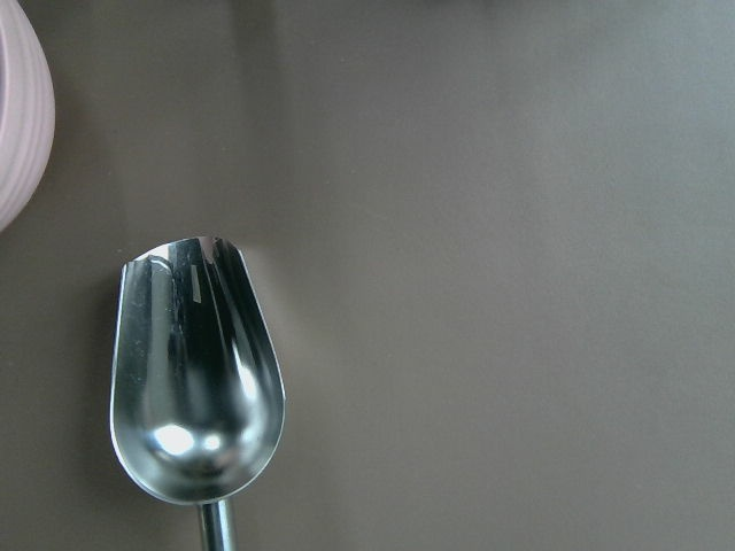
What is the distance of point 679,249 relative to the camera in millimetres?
323

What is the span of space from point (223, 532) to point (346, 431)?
88mm

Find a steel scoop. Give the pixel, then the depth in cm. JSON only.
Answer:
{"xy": [195, 367], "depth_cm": 31.4}

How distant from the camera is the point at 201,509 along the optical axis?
289 millimetres

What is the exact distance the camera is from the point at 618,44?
0.319m

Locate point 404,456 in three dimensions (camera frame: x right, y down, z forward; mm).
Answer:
(22, 114, 331)

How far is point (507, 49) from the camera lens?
320 millimetres

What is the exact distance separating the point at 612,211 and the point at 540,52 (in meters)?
0.106

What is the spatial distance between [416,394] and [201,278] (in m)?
0.149

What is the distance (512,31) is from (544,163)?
0.082m

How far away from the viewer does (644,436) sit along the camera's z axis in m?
0.328

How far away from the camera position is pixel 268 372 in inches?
12.27

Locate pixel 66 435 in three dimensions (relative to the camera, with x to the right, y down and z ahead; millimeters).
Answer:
(-190, 102, 333)

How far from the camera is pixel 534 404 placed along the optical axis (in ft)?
1.076

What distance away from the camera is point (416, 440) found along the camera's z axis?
33.0cm
